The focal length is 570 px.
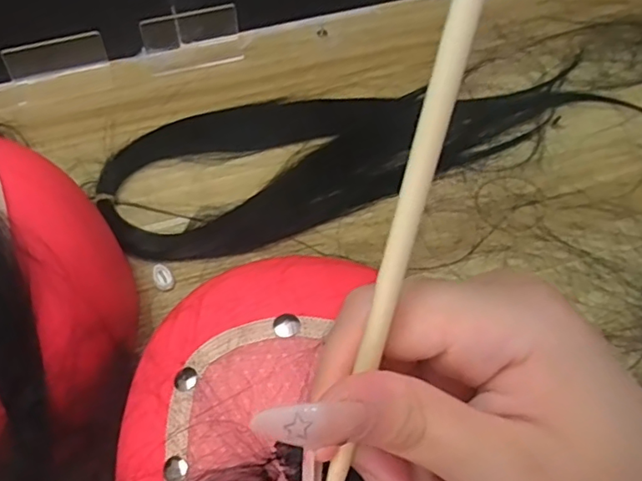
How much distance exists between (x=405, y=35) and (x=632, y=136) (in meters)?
0.187

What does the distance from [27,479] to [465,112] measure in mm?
378

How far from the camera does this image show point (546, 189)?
16.14 inches

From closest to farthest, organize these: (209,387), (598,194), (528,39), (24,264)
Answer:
(209,387), (24,264), (598,194), (528,39)

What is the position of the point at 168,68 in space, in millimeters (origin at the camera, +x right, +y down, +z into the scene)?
(-130, -144, 476)

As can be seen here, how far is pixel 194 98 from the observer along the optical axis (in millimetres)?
446

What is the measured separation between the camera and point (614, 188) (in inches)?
16.26

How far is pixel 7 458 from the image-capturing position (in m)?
0.216

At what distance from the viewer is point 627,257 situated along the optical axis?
378 millimetres

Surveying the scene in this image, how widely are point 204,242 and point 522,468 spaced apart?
0.271m

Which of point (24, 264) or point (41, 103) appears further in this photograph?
point (41, 103)

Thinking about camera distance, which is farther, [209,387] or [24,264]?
[24,264]

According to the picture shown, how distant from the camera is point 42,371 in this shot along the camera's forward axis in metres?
0.228

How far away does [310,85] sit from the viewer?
0.462 m

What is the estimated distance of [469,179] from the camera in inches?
16.09

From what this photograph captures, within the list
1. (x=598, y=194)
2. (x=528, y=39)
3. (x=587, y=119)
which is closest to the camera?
(x=598, y=194)

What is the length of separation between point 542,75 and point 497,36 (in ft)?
0.168

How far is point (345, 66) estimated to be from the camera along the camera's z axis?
48.2cm

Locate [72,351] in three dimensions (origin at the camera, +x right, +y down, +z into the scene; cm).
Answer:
(-11.3, 5.0, 24.1)

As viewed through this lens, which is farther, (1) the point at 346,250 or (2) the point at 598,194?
(2) the point at 598,194

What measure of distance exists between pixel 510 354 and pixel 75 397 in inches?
7.53

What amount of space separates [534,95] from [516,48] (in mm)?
48

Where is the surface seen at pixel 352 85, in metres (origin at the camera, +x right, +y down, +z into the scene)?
(0.021, -0.118, 0.457)
